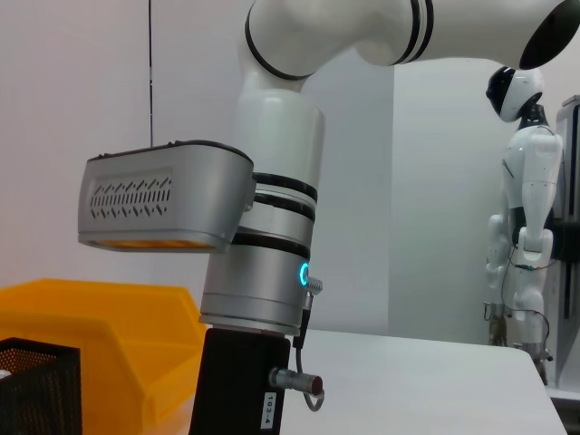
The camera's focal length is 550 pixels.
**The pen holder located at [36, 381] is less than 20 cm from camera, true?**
No.

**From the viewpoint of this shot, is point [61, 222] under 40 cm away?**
No.

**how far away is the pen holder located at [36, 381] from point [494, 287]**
Estimated: 225 cm.

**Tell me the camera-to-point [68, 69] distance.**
Roughly 73 cm.

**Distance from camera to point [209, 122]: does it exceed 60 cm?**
Yes.

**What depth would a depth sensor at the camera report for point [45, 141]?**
Roughly 70 cm.

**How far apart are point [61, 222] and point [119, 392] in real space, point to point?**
I'd say 34 cm.

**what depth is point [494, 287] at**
235 cm or so.

